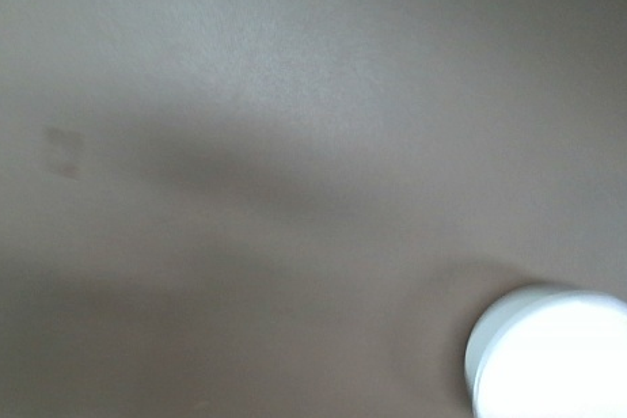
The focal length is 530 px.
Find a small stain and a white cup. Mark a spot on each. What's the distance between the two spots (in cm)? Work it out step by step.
Small stain: at (61, 151), depth ≈ 33.2 cm
White cup: at (563, 376), depth ≈ 34.6 cm
Difference in the image plane ≈ 35.8 cm
Depth difference = 34.6 - 33.2 = 1.4 cm
Distance = √(difference in the image plane² + depth difference²) = √(35.8² + 1.4²) = 35.8 cm
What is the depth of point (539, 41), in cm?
31.9
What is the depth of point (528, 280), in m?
0.369
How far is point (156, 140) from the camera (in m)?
0.332
